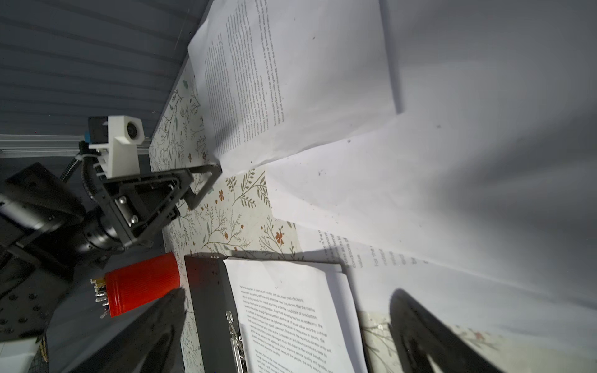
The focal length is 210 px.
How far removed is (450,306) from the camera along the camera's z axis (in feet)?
0.391

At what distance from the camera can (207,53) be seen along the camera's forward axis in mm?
310

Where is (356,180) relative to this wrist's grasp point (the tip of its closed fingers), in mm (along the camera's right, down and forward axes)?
(51, -52, 58)

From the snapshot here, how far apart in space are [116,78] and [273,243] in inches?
19.12

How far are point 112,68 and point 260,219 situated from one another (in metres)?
0.436

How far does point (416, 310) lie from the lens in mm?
79

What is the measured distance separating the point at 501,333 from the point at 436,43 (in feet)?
0.467

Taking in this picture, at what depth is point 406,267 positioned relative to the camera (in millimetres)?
134

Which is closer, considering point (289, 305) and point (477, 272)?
point (477, 272)

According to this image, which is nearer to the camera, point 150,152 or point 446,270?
point 446,270

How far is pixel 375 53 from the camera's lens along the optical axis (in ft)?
0.436

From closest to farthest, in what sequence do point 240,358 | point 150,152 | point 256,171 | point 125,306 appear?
point 256,171 < point 240,358 < point 125,306 < point 150,152

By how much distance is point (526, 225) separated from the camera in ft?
0.308

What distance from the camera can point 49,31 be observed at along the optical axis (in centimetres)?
31.8

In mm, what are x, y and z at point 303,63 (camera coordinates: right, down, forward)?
(13, -94, 178)

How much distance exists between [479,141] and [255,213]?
0.216 metres

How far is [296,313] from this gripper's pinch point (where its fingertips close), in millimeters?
143

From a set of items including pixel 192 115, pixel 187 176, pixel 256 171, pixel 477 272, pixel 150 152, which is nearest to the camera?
pixel 477 272

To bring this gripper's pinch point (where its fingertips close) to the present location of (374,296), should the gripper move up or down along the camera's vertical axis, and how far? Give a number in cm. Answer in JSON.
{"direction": "down", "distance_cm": 2.8}

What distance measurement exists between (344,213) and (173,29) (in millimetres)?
419

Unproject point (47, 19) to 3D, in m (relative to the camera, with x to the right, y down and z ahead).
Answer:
(-0.347, -0.221, 0.301)

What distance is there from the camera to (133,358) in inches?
2.43

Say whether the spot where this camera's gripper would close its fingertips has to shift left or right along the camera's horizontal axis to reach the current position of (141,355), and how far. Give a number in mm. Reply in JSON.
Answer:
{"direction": "left", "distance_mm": 45}

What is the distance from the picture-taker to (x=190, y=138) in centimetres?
40.4

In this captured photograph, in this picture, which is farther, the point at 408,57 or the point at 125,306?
the point at 125,306

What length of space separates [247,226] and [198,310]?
32.6 cm

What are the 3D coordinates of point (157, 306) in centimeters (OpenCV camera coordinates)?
(-4.8, 4.3, 7.7)
